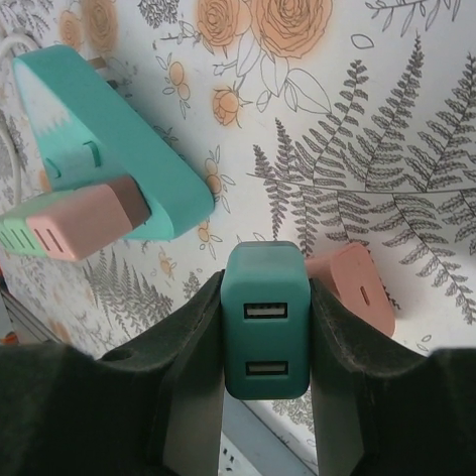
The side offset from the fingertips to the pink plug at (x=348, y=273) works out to 30mm right.
